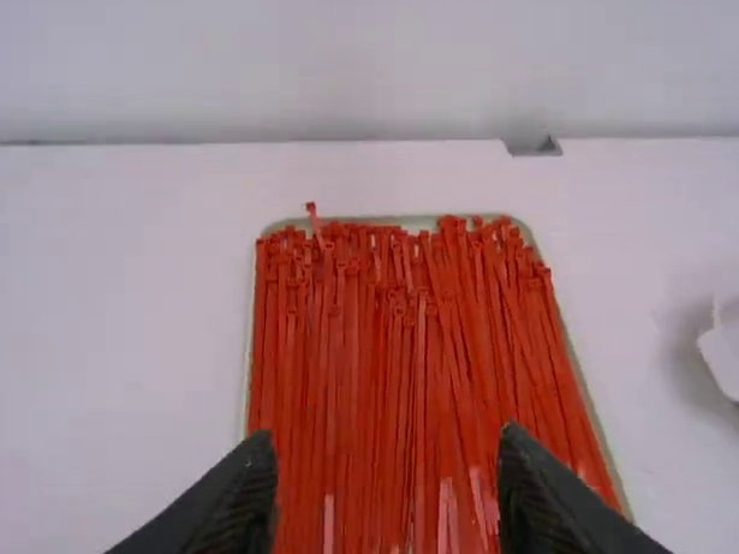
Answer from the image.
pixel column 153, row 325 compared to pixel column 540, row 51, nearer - Pixel column 153, row 325
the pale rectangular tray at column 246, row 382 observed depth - 35.7cm
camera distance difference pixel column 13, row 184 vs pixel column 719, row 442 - 12.3cm
